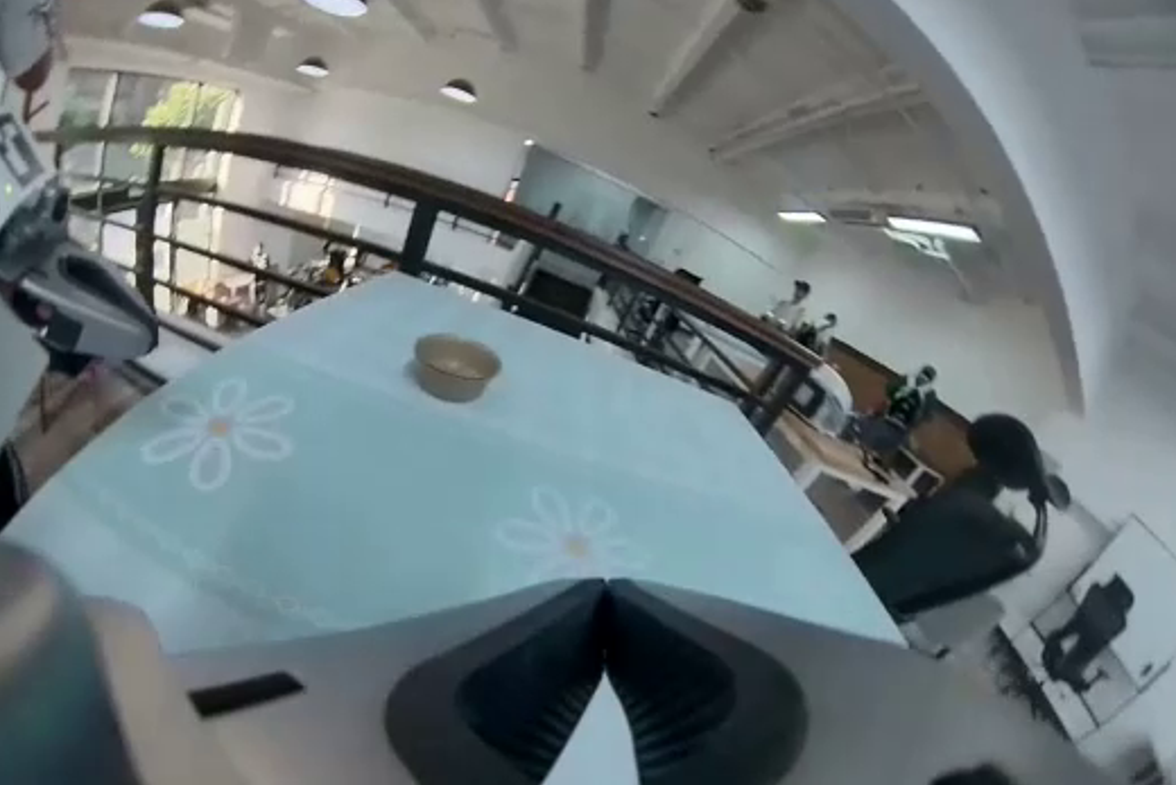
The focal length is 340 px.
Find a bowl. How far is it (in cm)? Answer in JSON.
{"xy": [448, 378], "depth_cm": 39.1}
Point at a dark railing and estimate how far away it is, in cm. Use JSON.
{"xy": [616, 268], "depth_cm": 87.8}
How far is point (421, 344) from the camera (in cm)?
41.3
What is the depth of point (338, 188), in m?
4.662
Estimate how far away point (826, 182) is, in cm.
402.5
